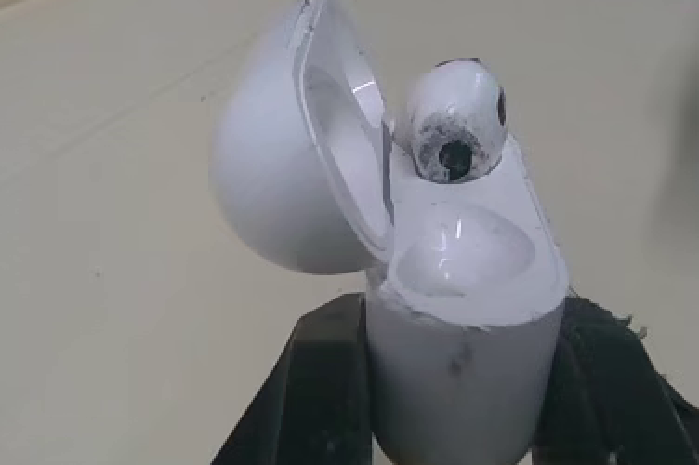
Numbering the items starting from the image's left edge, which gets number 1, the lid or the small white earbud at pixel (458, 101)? the lid
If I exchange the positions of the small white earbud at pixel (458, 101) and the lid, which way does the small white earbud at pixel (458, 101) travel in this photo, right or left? left
